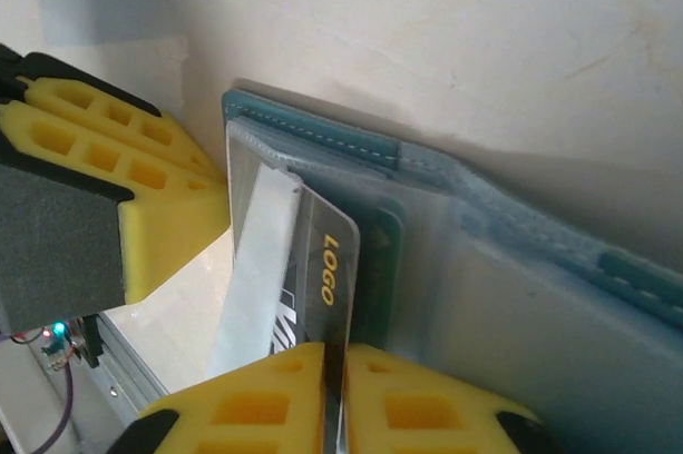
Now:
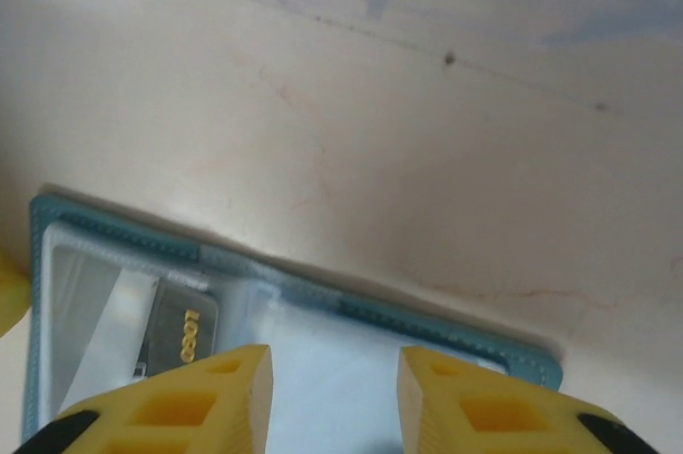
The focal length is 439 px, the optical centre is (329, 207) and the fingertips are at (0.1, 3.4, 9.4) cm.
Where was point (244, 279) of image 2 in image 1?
[446, 197]
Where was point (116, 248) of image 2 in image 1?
[286, 144]
